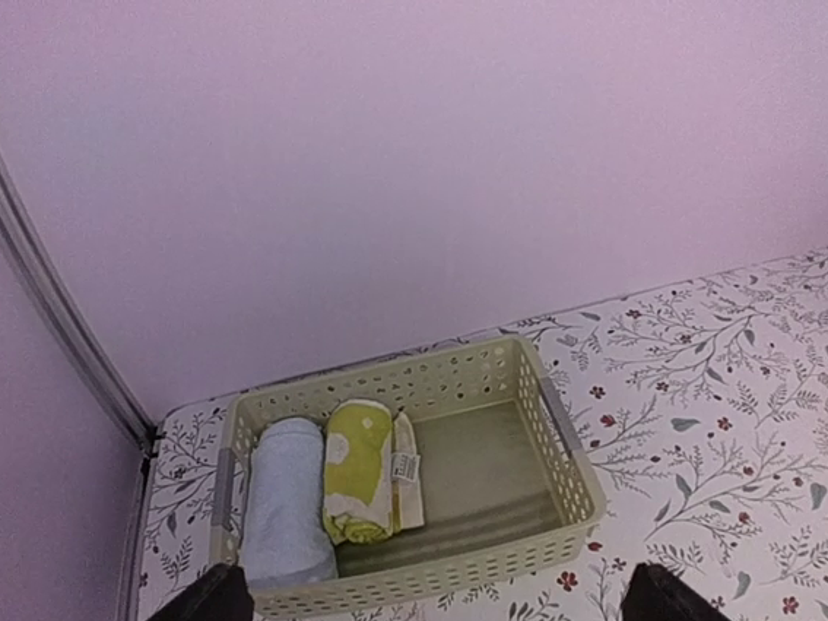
**If the photo were rotated a quarter turn counterclockwise, would the cloth at pixel (288,551) end up nearer the top or bottom?**
bottom

**Assuming x increases rightward, does the cloth at pixel (288,551) have a smaller x-coordinate than the image's centre pixel?**
yes

